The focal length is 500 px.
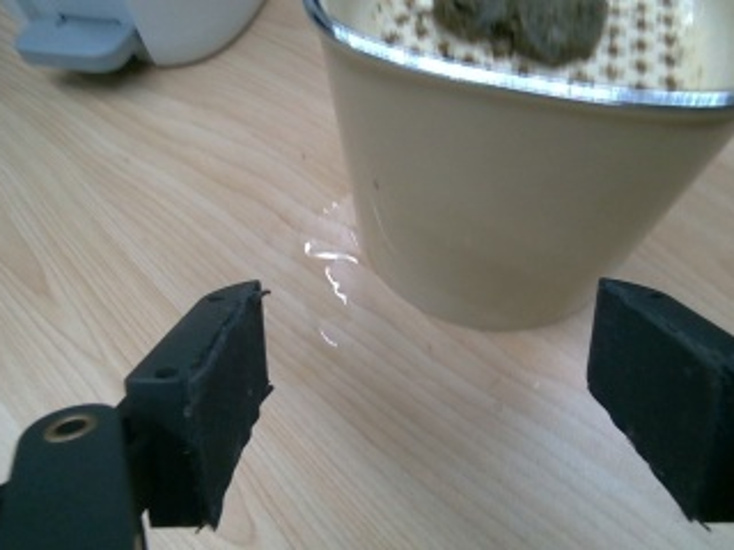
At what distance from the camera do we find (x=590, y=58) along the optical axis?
0.529 ft

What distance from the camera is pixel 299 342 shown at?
225 mm

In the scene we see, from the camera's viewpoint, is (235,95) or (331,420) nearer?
(331,420)

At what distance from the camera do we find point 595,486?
18.9 centimetres

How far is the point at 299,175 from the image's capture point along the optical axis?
0.280 meters

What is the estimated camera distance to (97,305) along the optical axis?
0.238 metres

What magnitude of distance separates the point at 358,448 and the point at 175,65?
28.1cm

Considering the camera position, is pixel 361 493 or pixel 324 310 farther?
pixel 324 310

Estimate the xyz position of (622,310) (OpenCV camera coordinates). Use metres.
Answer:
(0.046, 0.006, 0.088)

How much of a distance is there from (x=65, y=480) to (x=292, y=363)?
0.166 m

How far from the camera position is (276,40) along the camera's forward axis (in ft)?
1.156

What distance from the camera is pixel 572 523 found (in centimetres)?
18.2

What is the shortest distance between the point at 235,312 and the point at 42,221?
0.778 ft

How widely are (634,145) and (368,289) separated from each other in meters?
0.139

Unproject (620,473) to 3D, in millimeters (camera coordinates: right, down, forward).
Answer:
(99, 78, 191)

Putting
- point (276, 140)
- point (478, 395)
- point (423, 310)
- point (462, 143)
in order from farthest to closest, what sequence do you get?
1. point (276, 140)
2. point (423, 310)
3. point (478, 395)
4. point (462, 143)

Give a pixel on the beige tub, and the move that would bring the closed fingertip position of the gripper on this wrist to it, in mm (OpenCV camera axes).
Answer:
[551, 173], offset (39, -35, 26)

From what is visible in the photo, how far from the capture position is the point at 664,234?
0.251 meters
